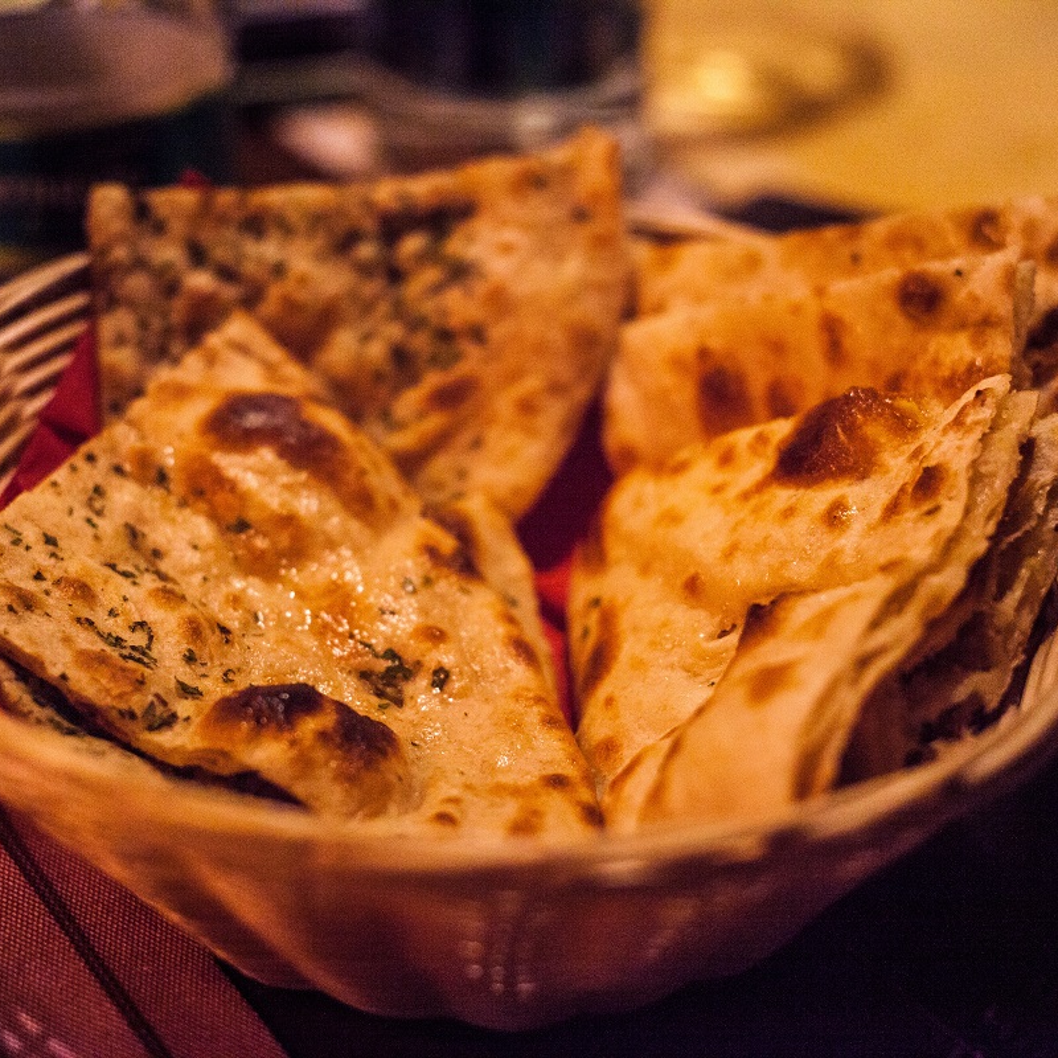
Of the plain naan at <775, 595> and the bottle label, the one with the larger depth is the bottle label.
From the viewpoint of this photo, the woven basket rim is 237 millimeters away.
